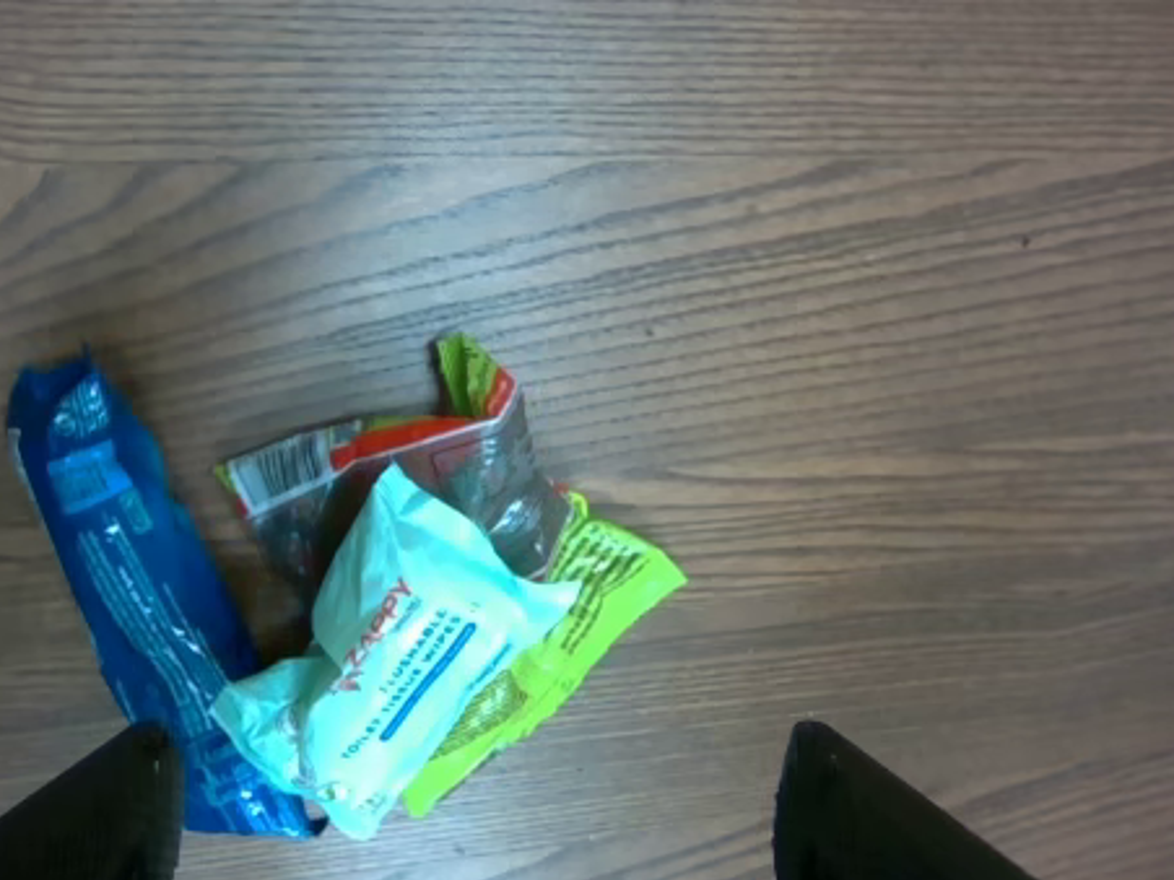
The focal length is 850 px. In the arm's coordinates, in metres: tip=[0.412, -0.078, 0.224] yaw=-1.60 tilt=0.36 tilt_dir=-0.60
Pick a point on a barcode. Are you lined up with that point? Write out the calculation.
Barcode: pixel (284, 468)
Going straight down, the gripper lands at: (358, 499)
Offset right in the image ≈ -0.023 m
Offset up in the image ≈ 0.001 m
Image right, in the arm's axes = (cos(yaw), sin(yaw)) = (cos(-1.60), sin(-1.60)) = (-0.029, -1.000)
Image up, in the arm's axes = (-sin(yaw), cos(yaw)) = (1.000, -0.029)
Move = offset right × image right + offset up × image up = -0.023 × (-0.029, -1.000) + 0.001 × (1.000, -0.029) = (0.002, 0.023) m
Goal = tip + move = (0.412, -0.078) + (0.002, 0.023) = (0.414, -0.055) m
Distance to move = √(0.002² + 0.023²) = 0.023 m
Lined up (within 0.02 m)? 0.023 ≥ 0.02, so no
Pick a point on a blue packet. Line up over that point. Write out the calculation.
Blue packet: pixel (149, 593)
Going straight down, the gripper lands at: (358, 499)
Offset right in the image ≈ -0.067 m
Offset up in the image ≈ -0.036 m
Image right, in the arm's axes = (cos(yaw), sin(yaw)) = (cos(-1.60), sin(-1.60)) = (-0.029, -1.000)
Image up, in the arm's axes = (-sin(yaw), cos(yaw)) = (1.000, -0.029)
Move = offset right × image right + offset up × image up = -0.067 × (-0.029, -1.000) + (-0.036) × (1.000, -0.029) = (-0.034, 0.068) m
Goal = tip + move = (0.412, -0.078) + (-0.034, 0.068) = (0.378, -0.010) m
Distance to move = √((-0.034)² + 0.068²) = 0.076 m
Already lined up (within 0.02 m)? 0.076 ≥ 0.02, so no
